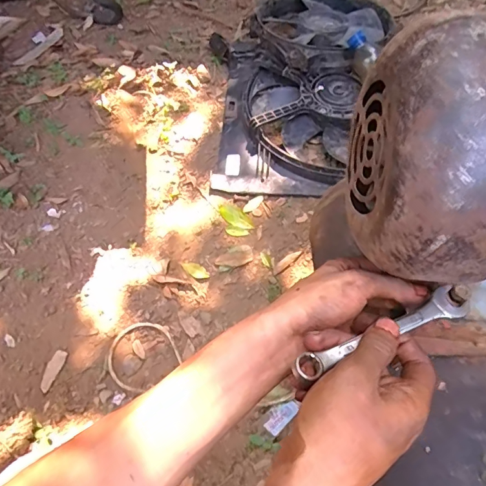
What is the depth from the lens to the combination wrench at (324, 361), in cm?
28.4
